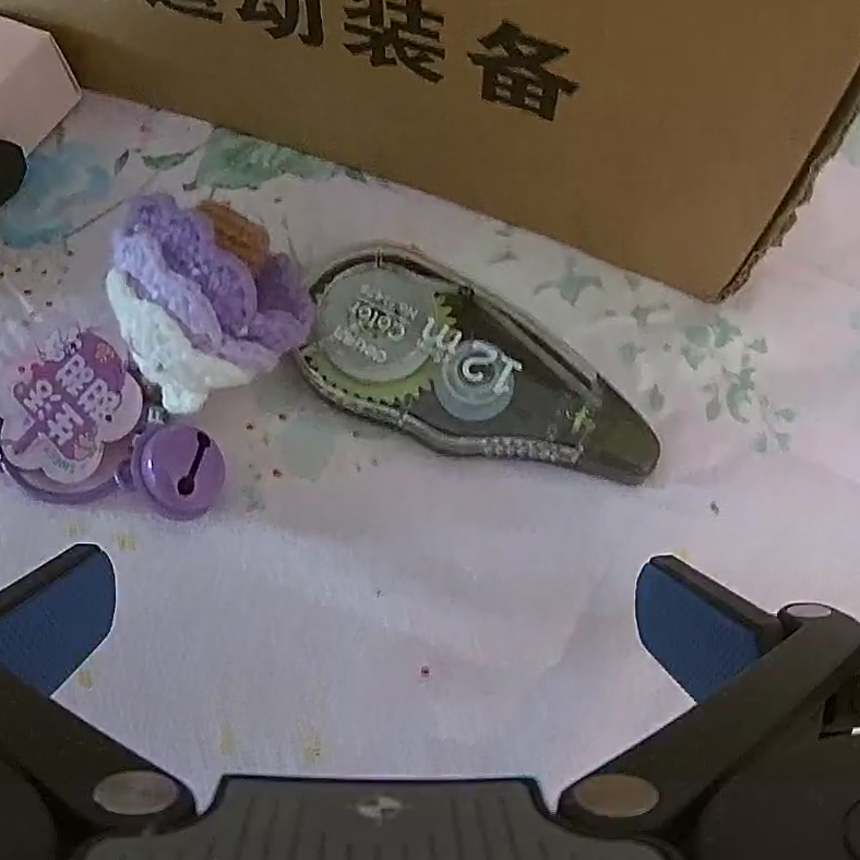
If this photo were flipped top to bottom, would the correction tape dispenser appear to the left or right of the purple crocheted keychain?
right
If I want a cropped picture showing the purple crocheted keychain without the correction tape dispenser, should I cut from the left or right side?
right
